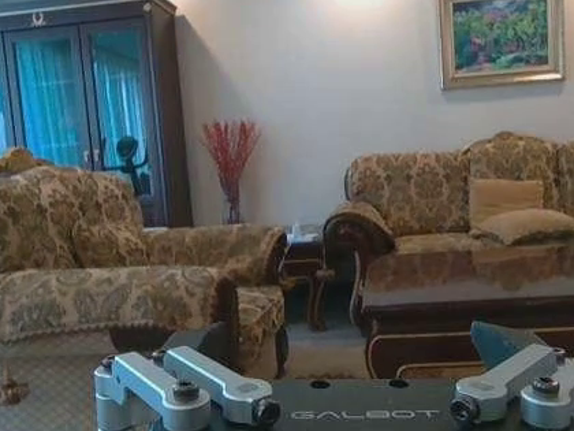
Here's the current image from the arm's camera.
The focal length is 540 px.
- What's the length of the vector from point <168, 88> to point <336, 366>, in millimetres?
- roughly 2167 mm
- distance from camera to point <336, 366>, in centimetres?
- roughly 247.6 cm
